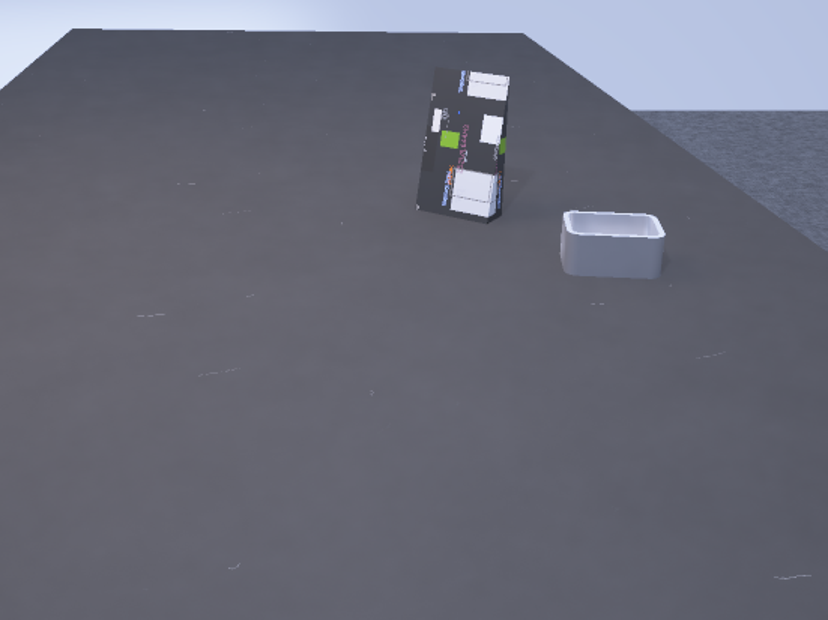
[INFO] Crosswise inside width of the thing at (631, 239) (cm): 5
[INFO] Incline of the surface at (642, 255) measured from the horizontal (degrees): 90
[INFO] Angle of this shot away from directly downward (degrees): 67
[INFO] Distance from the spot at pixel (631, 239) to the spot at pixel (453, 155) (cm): 19
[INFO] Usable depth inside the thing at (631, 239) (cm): 3
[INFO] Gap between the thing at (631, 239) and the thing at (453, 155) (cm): 8
